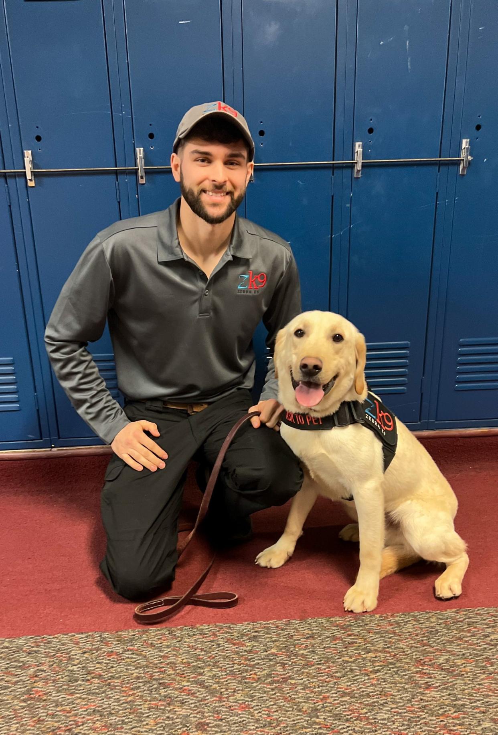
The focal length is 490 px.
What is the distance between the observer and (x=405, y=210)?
7.92 feet

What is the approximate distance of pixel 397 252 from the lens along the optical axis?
2.46 metres

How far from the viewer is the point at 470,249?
2.50 m

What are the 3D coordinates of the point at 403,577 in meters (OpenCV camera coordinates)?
(0.58, 0.79, 1.85)

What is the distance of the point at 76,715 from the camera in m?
1.30

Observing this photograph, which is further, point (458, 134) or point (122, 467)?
point (458, 134)

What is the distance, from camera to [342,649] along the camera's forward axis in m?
1.50

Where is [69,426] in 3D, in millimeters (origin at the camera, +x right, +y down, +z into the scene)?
(-916, 302, 2521)

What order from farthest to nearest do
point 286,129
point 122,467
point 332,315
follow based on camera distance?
point 286,129
point 122,467
point 332,315

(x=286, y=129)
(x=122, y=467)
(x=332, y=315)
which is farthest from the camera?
(x=286, y=129)

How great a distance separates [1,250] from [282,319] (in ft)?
4.45

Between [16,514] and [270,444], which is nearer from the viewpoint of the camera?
[270,444]

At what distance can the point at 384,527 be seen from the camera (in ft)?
5.80

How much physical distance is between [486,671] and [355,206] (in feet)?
6.32

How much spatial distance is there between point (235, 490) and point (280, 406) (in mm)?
370

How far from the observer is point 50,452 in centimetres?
250

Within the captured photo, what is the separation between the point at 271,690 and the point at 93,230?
1974mm

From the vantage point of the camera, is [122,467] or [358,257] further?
[358,257]

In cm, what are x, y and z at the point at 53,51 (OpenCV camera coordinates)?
(-84, -136, 213)

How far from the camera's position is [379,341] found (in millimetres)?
2559

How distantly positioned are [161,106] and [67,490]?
191 cm

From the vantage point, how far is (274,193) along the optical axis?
92.7 inches

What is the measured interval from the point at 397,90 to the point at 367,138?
0.24 m
